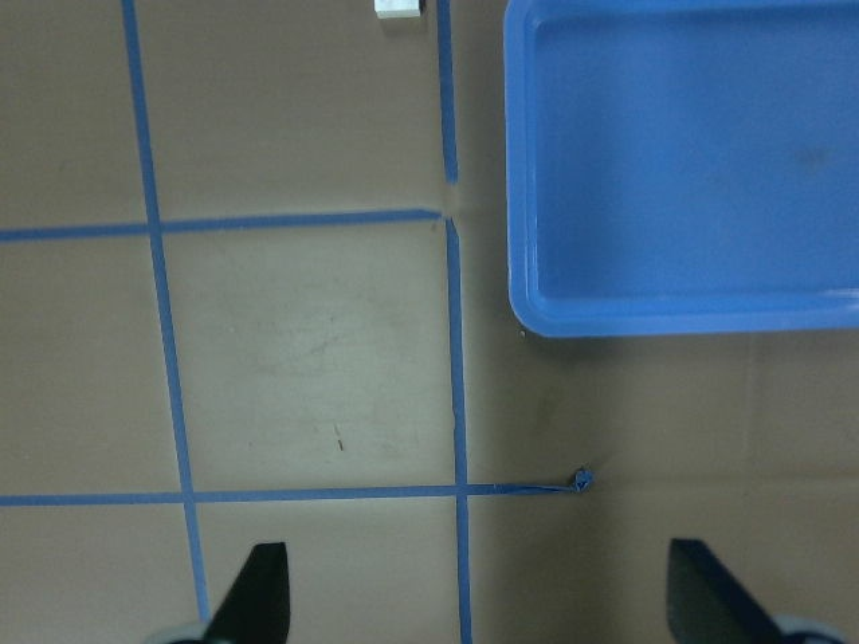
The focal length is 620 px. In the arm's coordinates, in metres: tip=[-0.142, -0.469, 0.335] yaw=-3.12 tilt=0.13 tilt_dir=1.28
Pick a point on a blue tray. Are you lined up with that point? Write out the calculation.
Blue tray: at (685, 130)
Spot straight below the gripper: (465, 295)
Offset right in the image ≈ 0.165 m
Offset up in the image ≈ 0.125 m
Image right, in the arm's axes = (cos(yaw), sin(yaw)) = (cos(-3.12), sin(-3.12)) = (-1.000, -0.022)
Image up, in the arm's axes = (-sin(yaw), cos(yaw)) = (0.022, -1.000)
Move = offset right × image right + offset up × image up = 0.165 × (-1.000, -0.022) + 0.125 × (0.022, -1.000) = (-0.162, -0.129) m
Goal = tip + move = (-0.142, -0.469) + (-0.162, -0.129) = (-0.304, -0.598) m
Length of the move = √((-0.162)² + (-0.129)²) = 0.207 m
Lined up (within 0.02 m)? 0.207 ≥ 0.02, so no
